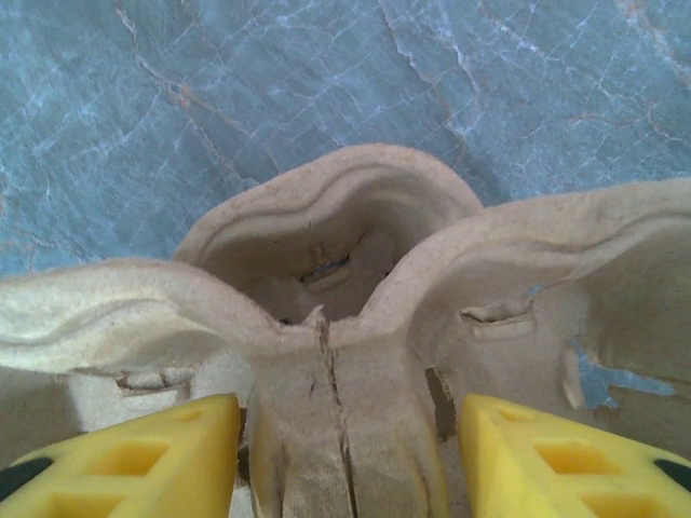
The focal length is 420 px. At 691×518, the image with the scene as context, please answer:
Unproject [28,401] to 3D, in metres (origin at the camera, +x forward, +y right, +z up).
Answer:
(0.109, -0.084, -0.038)

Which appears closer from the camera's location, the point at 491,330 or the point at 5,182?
the point at 491,330

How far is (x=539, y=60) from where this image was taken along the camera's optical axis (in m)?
0.193

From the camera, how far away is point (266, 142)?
0.609ft

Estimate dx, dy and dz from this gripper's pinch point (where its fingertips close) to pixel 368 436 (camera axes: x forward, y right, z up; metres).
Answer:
(-0.018, 0.003, 0.003)

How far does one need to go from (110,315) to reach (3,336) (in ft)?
0.068

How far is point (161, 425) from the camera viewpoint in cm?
7.4

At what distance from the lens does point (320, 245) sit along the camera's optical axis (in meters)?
0.143

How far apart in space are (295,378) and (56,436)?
0.082 m

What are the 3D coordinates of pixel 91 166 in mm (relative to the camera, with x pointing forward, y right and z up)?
(182, -112, 39)

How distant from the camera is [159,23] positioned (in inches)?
7.34

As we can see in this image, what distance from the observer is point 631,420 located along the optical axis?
114mm

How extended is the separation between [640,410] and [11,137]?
0.252m

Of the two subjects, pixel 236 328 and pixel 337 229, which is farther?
pixel 337 229

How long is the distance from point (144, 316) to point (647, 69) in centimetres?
23.4

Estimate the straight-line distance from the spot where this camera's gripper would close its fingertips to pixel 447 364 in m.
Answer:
0.041

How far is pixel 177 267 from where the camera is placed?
0.078m

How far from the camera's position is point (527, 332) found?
0.401 feet

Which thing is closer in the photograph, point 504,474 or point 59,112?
point 504,474

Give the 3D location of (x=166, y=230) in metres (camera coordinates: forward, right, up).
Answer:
(0.182, -0.079, 0.011)

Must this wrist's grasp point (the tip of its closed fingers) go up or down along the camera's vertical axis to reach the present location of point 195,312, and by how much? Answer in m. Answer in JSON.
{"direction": "up", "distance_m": 0.025}

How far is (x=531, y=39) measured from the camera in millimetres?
194

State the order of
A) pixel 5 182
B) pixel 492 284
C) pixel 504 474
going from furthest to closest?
pixel 5 182 → pixel 492 284 → pixel 504 474

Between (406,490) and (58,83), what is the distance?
0.210 m

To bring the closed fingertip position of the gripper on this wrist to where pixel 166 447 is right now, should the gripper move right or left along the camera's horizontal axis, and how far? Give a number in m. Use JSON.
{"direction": "left", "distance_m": 0.030}

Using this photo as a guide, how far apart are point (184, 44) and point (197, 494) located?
0.184 meters

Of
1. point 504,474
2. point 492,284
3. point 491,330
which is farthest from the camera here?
point 491,330
